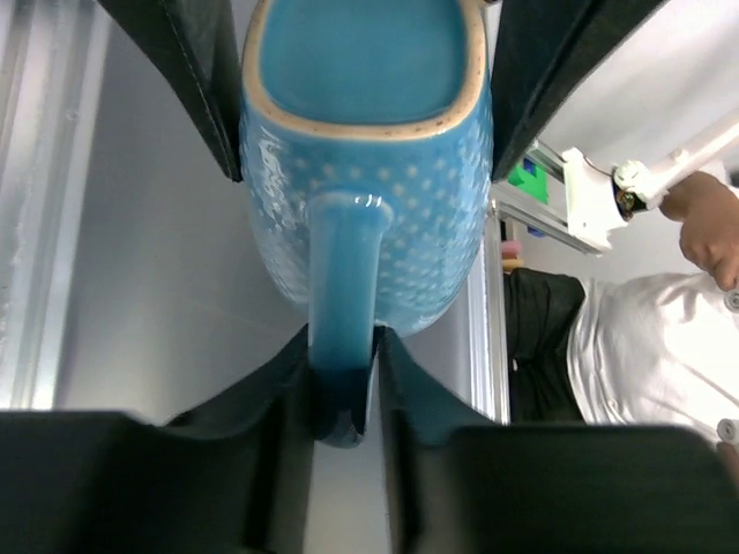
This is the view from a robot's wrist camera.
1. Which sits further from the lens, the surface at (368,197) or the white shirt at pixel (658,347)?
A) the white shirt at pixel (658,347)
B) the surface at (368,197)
A
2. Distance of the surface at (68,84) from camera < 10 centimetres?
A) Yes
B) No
B
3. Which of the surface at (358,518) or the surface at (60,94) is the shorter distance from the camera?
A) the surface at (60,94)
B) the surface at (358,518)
A
